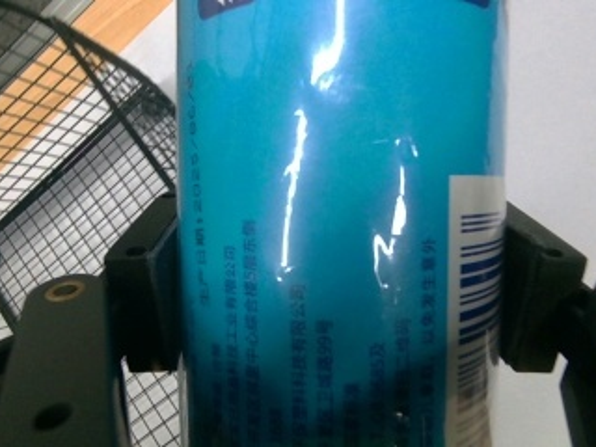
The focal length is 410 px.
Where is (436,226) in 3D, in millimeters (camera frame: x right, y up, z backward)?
(22, 0, -65)

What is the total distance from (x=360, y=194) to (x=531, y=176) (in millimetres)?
227

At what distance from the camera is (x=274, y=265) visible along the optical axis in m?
0.06

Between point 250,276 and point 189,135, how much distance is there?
2.7 centimetres

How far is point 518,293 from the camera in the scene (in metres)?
0.08

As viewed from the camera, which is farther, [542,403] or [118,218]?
[118,218]

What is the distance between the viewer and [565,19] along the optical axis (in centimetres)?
24.2

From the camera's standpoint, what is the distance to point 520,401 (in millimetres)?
249

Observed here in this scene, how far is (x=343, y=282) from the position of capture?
0.06 metres

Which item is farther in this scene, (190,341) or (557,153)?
(557,153)

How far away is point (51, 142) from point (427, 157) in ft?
1.03

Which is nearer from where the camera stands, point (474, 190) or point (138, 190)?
point (474, 190)

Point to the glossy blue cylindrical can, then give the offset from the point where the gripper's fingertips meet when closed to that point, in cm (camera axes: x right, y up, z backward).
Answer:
[338,224], offset (0.1, -0.5, 4.5)

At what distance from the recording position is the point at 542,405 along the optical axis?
9.69 inches

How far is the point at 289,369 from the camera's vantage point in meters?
0.07

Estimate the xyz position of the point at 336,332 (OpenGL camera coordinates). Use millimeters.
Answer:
(6, -17, -63)

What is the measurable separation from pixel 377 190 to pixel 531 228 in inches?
1.56

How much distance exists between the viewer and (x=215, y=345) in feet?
0.23

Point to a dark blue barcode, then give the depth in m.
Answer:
[479, 280], 0.070 m
